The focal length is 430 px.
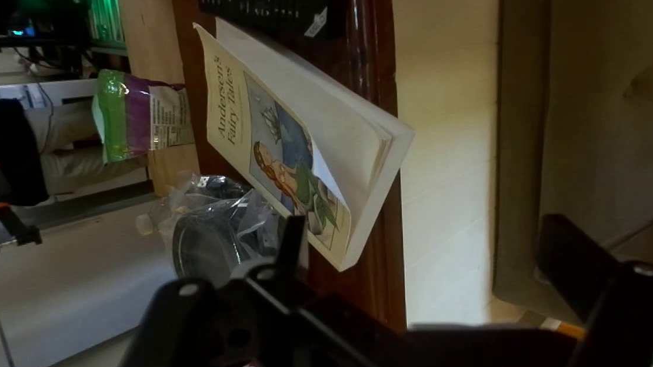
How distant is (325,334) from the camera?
0.284ft

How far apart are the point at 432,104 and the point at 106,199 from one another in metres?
2.261

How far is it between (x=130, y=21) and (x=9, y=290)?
1.808 meters

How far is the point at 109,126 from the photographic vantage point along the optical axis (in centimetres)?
56.3

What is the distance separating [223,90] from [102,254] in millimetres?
2286

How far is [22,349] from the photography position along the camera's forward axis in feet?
7.058

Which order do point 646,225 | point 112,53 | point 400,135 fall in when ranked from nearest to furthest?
point 400,135
point 646,225
point 112,53

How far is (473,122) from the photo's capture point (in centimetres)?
58.3

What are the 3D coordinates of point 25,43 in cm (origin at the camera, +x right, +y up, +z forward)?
(-87.8, 40.9, 129.4)

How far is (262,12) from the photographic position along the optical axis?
312mm

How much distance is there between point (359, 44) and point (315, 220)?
0.438ft

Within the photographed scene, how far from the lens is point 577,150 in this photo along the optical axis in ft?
1.758

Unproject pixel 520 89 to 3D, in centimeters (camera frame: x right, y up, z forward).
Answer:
(26.9, 13.0, 58.3)

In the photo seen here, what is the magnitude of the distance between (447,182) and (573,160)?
16.1 centimetres

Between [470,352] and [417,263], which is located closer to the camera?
[470,352]

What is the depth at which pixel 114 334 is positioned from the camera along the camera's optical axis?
2.418 metres

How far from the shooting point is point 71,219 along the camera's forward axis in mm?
2240

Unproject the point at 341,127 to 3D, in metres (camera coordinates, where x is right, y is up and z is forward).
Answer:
(0.010, 0.037, 0.286)

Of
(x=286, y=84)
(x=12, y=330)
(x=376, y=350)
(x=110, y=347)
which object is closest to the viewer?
(x=376, y=350)

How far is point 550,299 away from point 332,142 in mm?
520

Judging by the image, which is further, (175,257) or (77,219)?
(77,219)

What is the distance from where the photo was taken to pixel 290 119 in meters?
0.289

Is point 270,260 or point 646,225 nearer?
point 270,260
